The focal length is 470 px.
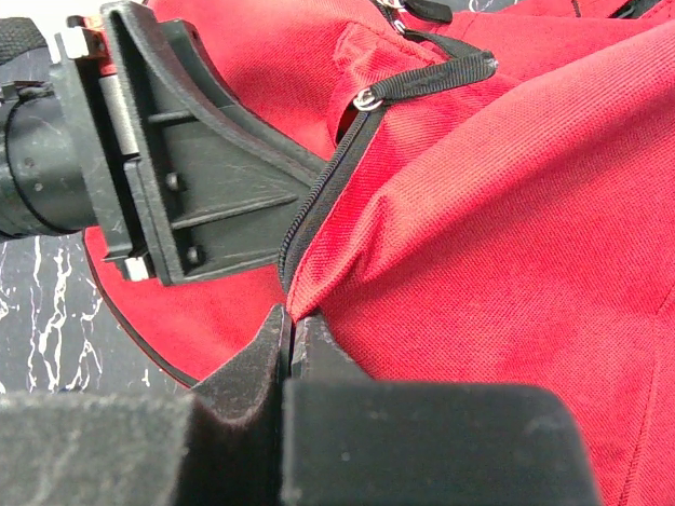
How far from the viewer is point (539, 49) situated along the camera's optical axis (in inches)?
9.98

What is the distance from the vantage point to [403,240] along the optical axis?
139mm

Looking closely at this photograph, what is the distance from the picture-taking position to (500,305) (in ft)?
0.542

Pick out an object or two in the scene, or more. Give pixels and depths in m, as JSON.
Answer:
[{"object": "bag", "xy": [565, 234], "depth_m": 0.170}, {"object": "zipper track", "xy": [312, 200], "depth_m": 0.160}]

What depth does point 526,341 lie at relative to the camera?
0.171 metres

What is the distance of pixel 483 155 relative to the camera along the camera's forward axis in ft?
0.462

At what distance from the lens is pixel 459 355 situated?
161 millimetres

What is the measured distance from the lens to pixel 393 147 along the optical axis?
0.168m

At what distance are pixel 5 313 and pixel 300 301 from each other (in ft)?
1.850

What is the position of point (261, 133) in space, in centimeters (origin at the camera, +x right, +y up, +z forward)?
(-3.3, 5.2, 20.5)

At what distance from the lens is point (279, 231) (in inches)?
7.38

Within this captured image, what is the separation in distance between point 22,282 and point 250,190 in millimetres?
492

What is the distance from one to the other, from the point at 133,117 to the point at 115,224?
0.130 feet

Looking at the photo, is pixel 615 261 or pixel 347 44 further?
pixel 347 44

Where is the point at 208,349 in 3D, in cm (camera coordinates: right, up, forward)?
(-7.8, -5.8, 28.1)

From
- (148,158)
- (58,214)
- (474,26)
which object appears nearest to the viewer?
(148,158)

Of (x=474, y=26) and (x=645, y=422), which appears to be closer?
(x=645, y=422)

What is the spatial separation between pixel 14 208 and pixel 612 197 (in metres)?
0.228
